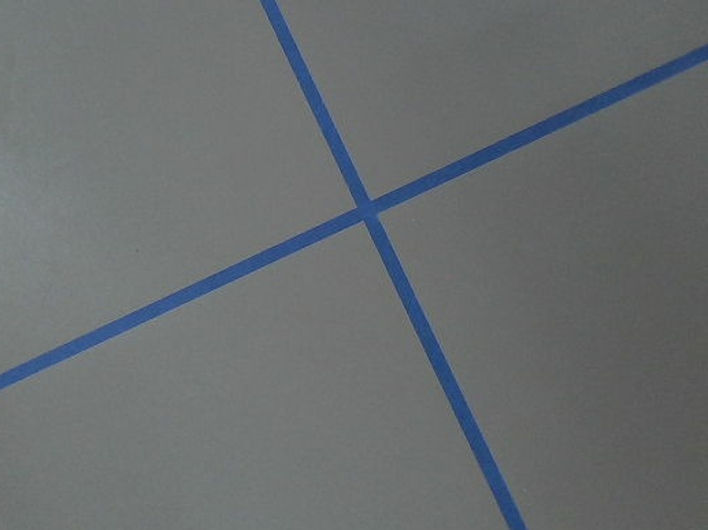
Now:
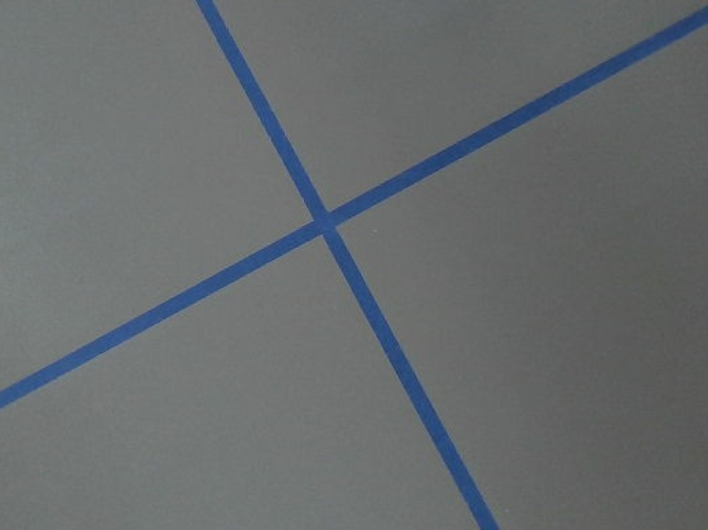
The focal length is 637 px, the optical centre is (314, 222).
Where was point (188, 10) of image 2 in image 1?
[251, 6]
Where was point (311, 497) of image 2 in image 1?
[339, 466]
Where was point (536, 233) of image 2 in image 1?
[566, 231]
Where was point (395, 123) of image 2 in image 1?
[438, 121]
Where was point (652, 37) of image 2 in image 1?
[687, 54]
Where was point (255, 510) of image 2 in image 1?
[286, 474]
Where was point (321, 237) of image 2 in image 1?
[362, 223]
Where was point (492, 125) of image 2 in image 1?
[530, 128]
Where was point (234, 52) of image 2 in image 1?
[292, 47]
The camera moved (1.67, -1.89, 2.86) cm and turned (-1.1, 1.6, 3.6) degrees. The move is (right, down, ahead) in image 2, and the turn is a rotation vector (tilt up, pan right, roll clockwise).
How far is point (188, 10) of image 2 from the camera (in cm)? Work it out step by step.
In image 1: (251, 6)
Lens distortion: small
With the camera's turn undone = (251, 6) rotated by (1.1, -1.6, -3.6) degrees = (219, -3)
Shift in x = 219 - 188 = 31 px
Pixels from centre = 219 - 314 = -95 px
Depth = (focal length * move right - pixels from centre * move ahead) / shift = (637 * 1.67 - (-95) * 2.86) / 31 = (1063.79 - (-271.7)) / 31 = 1335.49 / 31 = 43.1 cm
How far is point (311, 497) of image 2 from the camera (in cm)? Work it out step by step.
In image 1: (339, 466)
Lens distortion: small
With the camera's turn undone = (339, 466) rotated by (1.1, -1.6, -3.6) degrees = (336, 450)
Shift in y = 450 - 497 = -47 px
Pixels from centre = 450 - 222 = 228 px
Depth = (focal length * move down - pixels from centre * move ahead) / shift = (637 * (-1.89) - 228 * 2.86) / (-47) = (-1203.93 - 652.08) / (-47) = -1856.01 / (-47) = 39.5 cm
